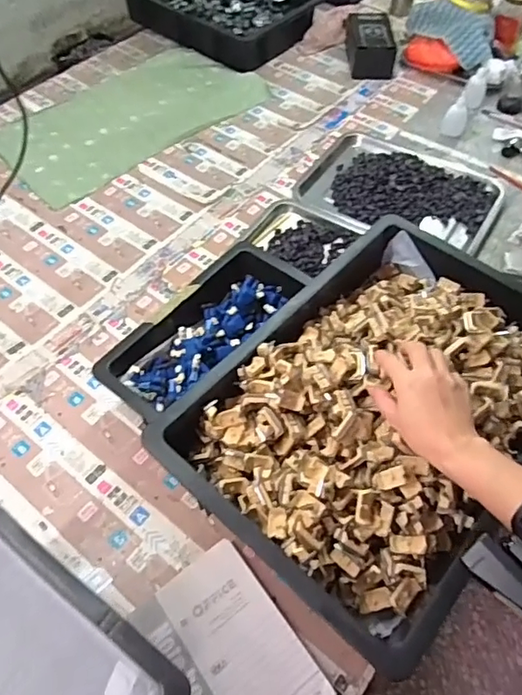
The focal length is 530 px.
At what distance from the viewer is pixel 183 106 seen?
1.223 m

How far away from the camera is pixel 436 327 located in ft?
1.943

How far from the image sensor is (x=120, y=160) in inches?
43.65

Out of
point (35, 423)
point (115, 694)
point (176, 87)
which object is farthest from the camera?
point (176, 87)

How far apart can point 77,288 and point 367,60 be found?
3.006 feet

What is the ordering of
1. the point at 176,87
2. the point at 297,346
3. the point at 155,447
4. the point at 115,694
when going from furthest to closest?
the point at 176,87, the point at 297,346, the point at 155,447, the point at 115,694

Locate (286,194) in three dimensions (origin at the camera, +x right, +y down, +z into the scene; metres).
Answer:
(0.051, -0.303, 1.040)

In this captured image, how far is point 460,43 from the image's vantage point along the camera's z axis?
1267 mm

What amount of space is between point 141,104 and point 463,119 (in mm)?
736

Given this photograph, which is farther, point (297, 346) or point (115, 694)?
point (297, 346)

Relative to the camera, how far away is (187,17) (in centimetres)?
129.6

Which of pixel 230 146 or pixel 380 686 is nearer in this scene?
pixel 230 146

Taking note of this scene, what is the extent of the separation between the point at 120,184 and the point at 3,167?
249 mm

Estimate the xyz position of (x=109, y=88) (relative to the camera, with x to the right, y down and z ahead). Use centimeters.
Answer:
(-37.0, -63.3, 127.5)

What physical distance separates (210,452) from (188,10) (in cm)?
123.1

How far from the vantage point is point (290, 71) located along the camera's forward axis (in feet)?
4.350

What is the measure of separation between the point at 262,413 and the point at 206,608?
23.8cm

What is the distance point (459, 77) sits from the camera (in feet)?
4.196

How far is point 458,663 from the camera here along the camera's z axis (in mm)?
1281

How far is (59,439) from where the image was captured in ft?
2.439

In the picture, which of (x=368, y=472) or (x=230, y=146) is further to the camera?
(x=230, y=146)

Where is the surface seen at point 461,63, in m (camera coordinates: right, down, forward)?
(0.484, -0.687, 1.265)

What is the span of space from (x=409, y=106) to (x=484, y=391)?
3.079 feet
